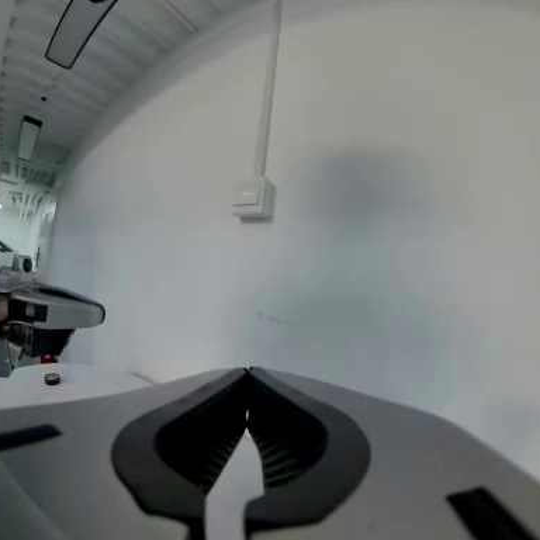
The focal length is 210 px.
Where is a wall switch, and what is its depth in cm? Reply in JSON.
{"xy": [252, 198], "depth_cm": 45.8}
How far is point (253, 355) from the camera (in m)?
0.463
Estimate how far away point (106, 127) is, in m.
1.373
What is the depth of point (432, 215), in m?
0.304
